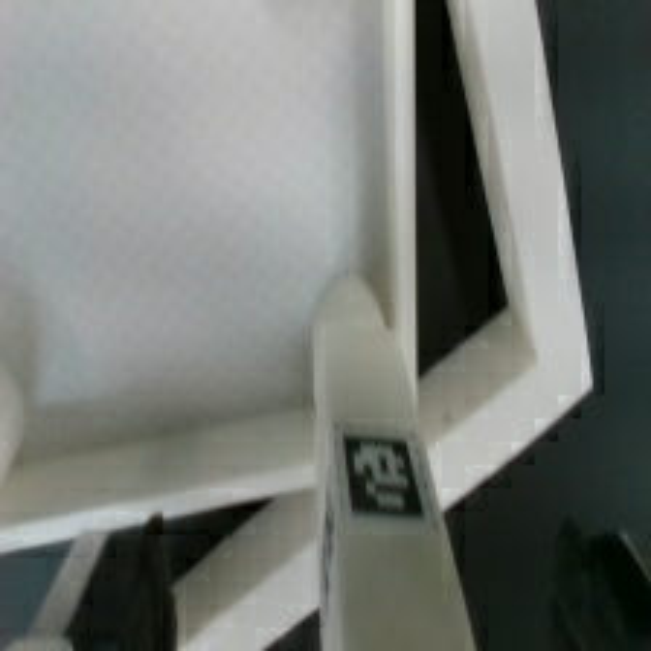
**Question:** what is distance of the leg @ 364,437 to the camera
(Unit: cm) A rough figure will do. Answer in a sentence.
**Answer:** The depth of the leg @ 364,437 is 14 cm.

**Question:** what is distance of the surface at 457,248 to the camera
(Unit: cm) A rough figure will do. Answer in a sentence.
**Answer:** The depth of the surface at 457,248 is 21 cm.

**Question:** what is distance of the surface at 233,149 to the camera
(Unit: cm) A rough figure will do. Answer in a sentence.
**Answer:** The depth of the surface at 233,149 is 19 cm.

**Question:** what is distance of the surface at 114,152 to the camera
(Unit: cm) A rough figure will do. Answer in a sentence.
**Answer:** The depth of the surface at 114,152 is 18 cm.

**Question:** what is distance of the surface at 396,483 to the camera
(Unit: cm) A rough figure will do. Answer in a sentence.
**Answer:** The depth of the surface at 396,483 is 13 cm.

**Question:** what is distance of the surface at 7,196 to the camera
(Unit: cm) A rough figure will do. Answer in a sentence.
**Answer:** The depth of the surface at 7,196 is 18 cm.

